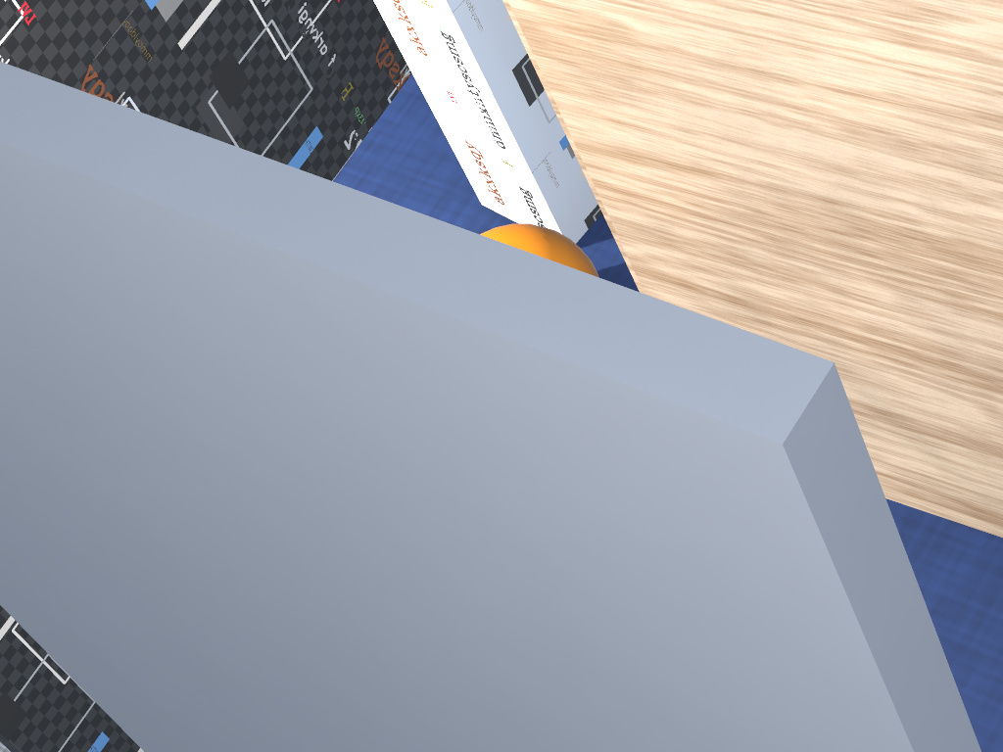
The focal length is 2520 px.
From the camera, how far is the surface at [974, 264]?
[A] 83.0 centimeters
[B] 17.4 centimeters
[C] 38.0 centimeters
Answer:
A
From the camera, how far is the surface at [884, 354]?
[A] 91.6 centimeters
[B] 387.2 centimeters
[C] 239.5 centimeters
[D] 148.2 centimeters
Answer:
A
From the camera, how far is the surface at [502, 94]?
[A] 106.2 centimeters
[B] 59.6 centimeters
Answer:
A
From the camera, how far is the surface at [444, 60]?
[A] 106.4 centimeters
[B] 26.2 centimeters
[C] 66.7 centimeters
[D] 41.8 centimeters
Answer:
A
